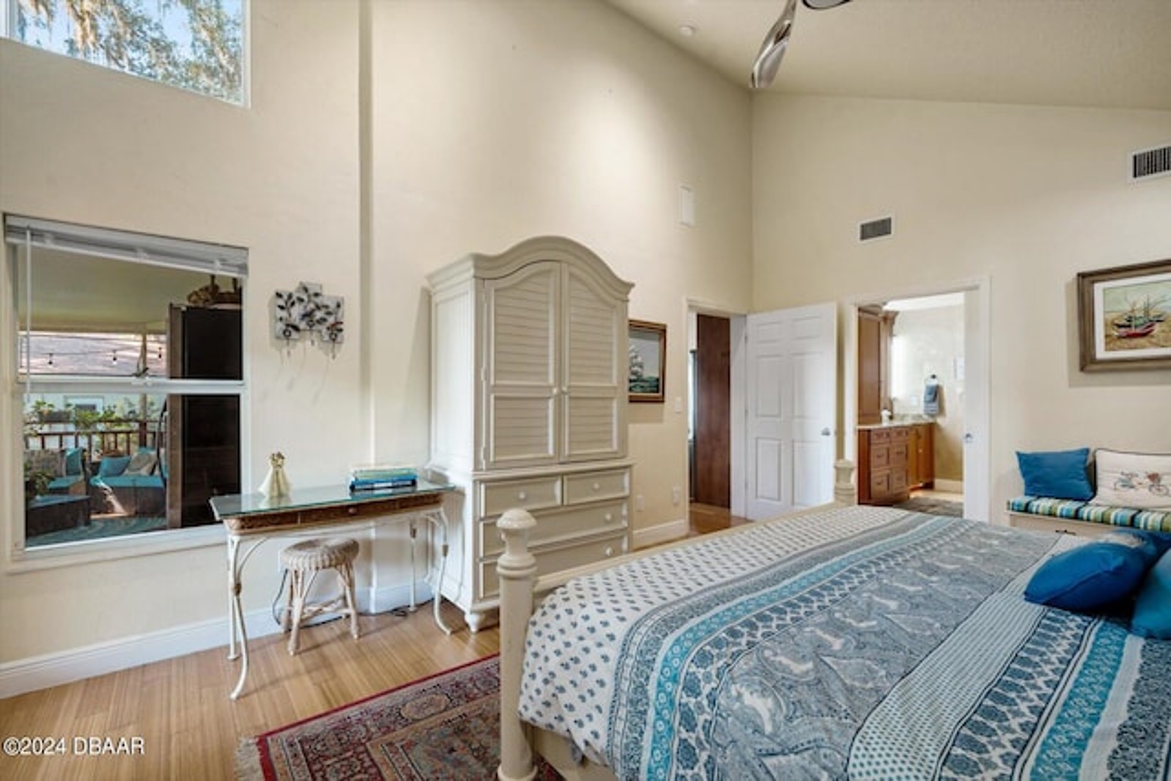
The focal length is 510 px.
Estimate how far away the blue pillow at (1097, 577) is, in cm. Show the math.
Edges: (1023, 594), (1170, 545)
Physical size ≈ 39.1 cm
Apparent size = √((1170 - 1023)² + (594 - 545)²) = 155 px
Depth = focal length · physical size / apparent size = 510 · 39.1 / 155 = 128.7 cm
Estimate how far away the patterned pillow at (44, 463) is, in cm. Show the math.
Edges: (24, 462), (64, 462)
Physical size ≈ 17.7 cm
Apparent size = 64 - 24 = 40 px
Depth = focal length · physical size / apparent size = 510 · 17.7 / 40 = 225.7 cm
